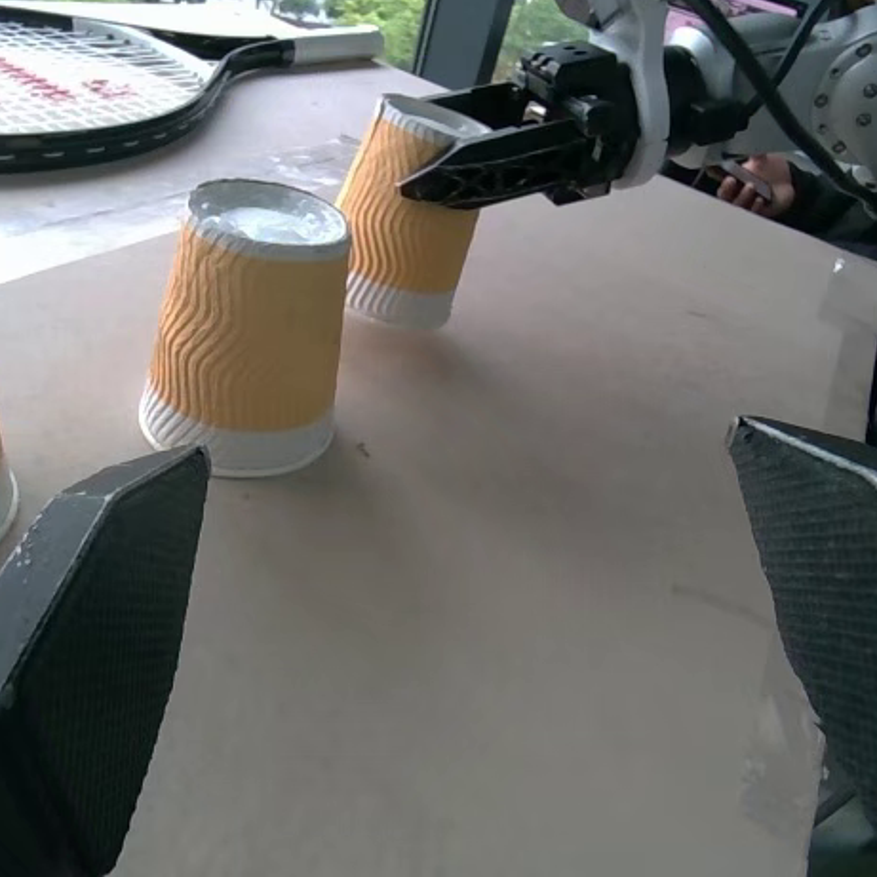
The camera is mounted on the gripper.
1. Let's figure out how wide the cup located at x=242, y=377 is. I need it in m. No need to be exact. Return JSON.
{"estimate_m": 0.06}
